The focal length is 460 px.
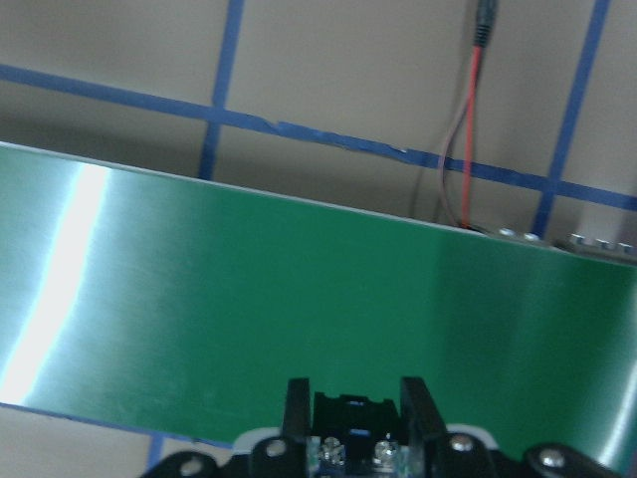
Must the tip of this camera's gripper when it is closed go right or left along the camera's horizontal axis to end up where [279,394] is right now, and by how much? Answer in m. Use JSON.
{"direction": "left", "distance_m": 0.036}

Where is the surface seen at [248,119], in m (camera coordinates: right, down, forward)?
(-0.049, -0.082, 0.316)

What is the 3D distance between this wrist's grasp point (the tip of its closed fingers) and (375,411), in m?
0.008

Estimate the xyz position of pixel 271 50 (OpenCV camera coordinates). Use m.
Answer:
(-0.033, -0.126, 0.308)

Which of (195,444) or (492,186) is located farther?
(195,444)

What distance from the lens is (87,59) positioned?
0.309 meters

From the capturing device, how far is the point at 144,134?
1.041ft

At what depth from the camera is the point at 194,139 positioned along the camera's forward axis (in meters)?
0.318

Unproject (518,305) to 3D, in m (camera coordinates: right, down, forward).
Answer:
(0.113, 0.038, 0.266)

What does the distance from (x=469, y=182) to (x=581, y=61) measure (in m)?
0.108

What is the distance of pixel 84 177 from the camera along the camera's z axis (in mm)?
252

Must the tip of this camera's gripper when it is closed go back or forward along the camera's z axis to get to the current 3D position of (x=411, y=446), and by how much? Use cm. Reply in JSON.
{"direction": "back", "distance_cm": 2.3}

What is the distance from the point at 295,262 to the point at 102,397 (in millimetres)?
139

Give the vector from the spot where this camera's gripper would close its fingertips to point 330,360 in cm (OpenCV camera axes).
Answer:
(-0.6, 1.4, 11.0)

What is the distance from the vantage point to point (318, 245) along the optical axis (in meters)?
0.260

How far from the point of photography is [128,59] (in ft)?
1.014

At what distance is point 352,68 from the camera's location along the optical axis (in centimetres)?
31.0

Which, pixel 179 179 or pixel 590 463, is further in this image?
pixel 179 179

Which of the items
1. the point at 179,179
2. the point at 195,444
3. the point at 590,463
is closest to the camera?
the point at 590,463

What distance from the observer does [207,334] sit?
268 mm

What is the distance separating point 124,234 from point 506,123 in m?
0.254

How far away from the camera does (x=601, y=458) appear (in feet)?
0.915

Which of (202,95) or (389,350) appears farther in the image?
(202,95)

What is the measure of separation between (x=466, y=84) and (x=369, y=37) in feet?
0.236

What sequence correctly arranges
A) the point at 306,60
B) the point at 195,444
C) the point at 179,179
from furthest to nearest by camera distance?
the point at 195,444 → the point at 306,60 → the point at 179,179

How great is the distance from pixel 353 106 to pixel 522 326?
0.575 ft

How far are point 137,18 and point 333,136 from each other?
15.1cm
